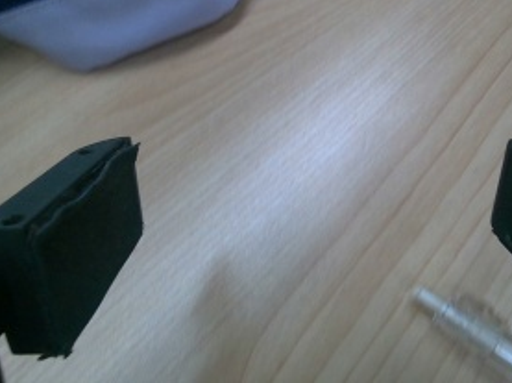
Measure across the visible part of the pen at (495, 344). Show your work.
Actual size ≈ 1.3 cm
Endpoints: (487, 357), (509, 325)
Apparent size = sqrt((509 - 487)^2 + (357 - 325)^2) = 39 px
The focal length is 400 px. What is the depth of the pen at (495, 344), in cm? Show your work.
Distance from the camera = focal length * actual size / apparent size = 400 * 1.3 / 39 = 13.3 cm
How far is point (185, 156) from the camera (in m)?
0.161
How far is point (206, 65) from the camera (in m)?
0.179
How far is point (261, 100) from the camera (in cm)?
17.2
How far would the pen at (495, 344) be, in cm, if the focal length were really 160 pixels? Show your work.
Distance from the camera = focal length * actual size / apparent size = 160 * 1.3 / 39 = 5.3 cm
